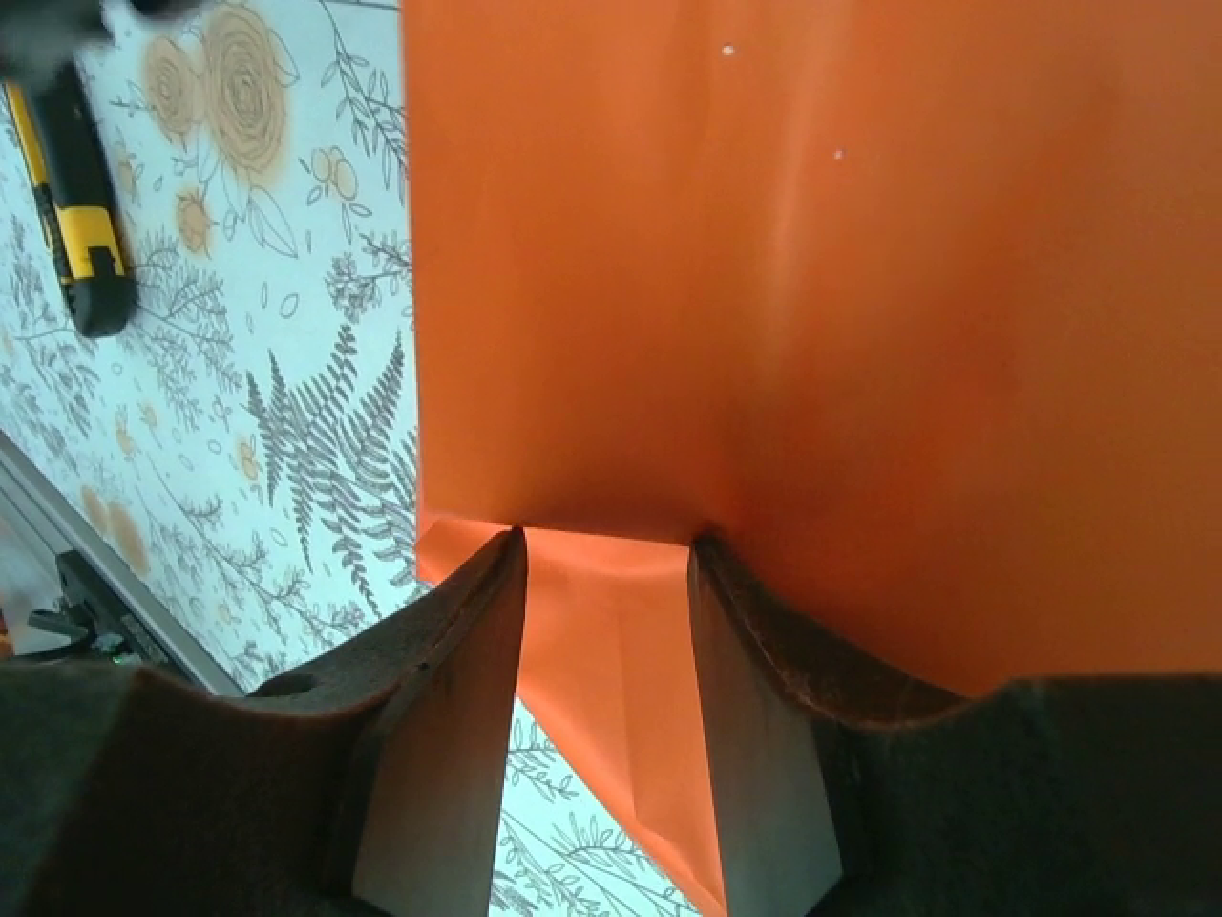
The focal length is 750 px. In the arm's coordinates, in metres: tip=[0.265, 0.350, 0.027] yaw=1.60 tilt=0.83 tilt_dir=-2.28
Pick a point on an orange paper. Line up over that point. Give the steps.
Orange paper: at (842, 285)
Going straight down, the gripper lands at: (628, 539)
Error right in the picture: about 0.039 m
Error up in the picture: about 0.055 m
Picture right, in the arm's axes = (cos(yaw), sin(yaw)) = (cos(1.60), sin(1.60)) = (-0.029, 1.000)
Picture up, in the arm's axes = (-sin(yaw), cos(yaw)) = (-1.000, -0.029)
Move = error right * picture right + error up * picture up = 0.039 * (-0.029, 1.000) + 0.055 * (-1.000, -0.029) = (-0.056, 0.037) m
Target = tip + move = (0.265, 0.350) + (-0.056, 0.037) = (0.209, 0.387) m
Length of the move = sqrt((-0.056)^2 + 0.037^2) = 0.067 m
Lined up before moving (within 0.02 m)? 0.067 >= 0.02, so no
